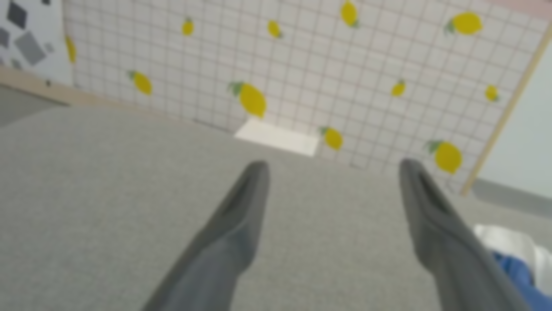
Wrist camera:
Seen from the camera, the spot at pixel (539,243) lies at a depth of fourteen inches.
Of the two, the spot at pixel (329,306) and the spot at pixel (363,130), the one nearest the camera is the spot at pixel (329,306).
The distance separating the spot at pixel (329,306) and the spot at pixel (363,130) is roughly twenty-eight inches.
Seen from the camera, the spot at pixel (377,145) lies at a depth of thirty-six inches.
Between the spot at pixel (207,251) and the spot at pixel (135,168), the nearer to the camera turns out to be the spot at pixel (207,251).
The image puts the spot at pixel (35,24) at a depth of forty inches.
